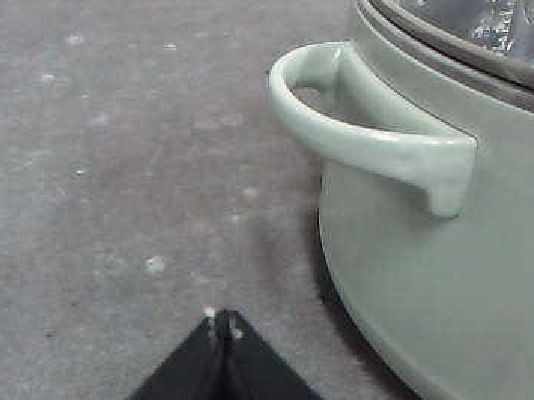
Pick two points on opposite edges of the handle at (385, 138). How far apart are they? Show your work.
Physical size ≈ 7.2 cm
Endpoints: (282, 59), (464, 199)
Size in the image = √((464 − 282)² + (199 − 59)²) = 230 px
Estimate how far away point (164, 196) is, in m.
0.367
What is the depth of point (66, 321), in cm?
29.2
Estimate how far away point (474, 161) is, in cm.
17.9
